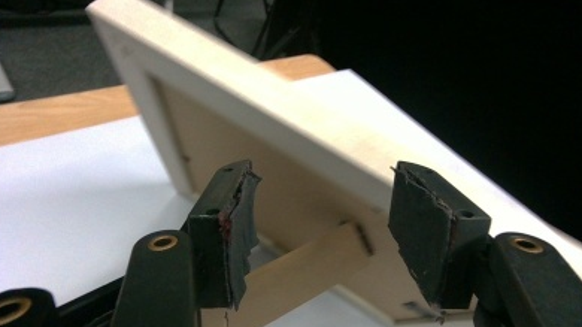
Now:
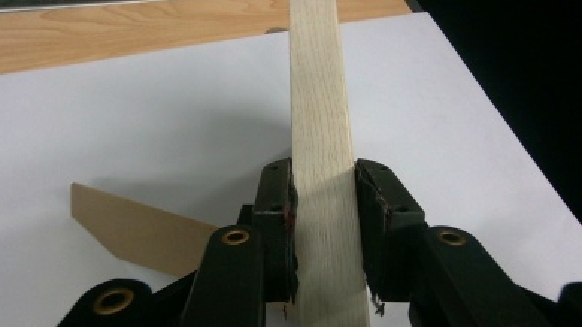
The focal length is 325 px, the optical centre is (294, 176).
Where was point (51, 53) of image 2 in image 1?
[29, 132]
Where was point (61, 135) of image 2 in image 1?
[44, 191]
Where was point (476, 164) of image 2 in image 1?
hidden
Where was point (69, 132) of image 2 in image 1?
[51, 188]
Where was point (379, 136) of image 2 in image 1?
hidden
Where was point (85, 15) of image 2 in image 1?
[59, 102]
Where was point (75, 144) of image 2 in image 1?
[58, 197]
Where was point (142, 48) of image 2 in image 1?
[112, 121]
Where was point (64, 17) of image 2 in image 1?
[40, 105]
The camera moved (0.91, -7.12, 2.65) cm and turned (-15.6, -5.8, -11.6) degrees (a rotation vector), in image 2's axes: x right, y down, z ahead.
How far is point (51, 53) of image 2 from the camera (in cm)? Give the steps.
Match in image 1: (29, 132)
Lens distortion: small
Corrected for the turn = (29, 132) rotated by (15.6, 5.8, 11.6) degrees = (81, -9)
Parallax in y = -9 − 53 = -62 px
Pixels from centre = -9 − 176 = -185 px
Depth = (focal length × move down − pixels from centre × move ahead) ÷ parallax = (325 × (-7.12) − (-185) × 2.65) ÷ (-62) = (-2314 − (-490.25)) ÷ (-62) = -1823.75 ÷ (-62) = 29.4 cm
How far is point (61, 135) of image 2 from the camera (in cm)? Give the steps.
Match in image 1: (44, 191)
Lens distortion: small
Corrected for the turn = (44, 191) rotated by (15.6, 5.8, 11.6) degrees = (94, 57)
Parallax in y = 57 − 135 = -78 px
Pixels from centre = 57 − 176 = -119 px
Depth = (focal length × move down − pixels from centre × move ahead) ÷ parallax = (325 × (-7.12) − (-119) × 2.65) ÷ (-78) = (-2314 − (-315.35)) ÷ (-78) = -1998.65 ÷ (-78) = 25.6 cm
